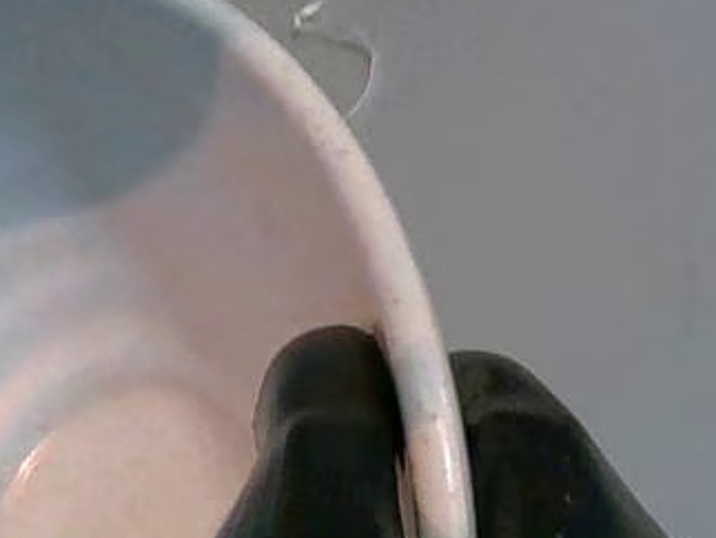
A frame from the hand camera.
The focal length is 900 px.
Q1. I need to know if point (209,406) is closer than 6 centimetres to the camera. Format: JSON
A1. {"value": false}

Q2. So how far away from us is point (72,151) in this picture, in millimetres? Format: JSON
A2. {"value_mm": 140}

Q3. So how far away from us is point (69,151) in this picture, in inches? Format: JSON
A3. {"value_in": 5.5}

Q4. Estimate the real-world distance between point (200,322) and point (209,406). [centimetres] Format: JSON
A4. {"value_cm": 1.3}

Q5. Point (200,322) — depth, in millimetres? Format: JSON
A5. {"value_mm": 138}

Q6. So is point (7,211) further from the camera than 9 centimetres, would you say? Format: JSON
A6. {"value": true}

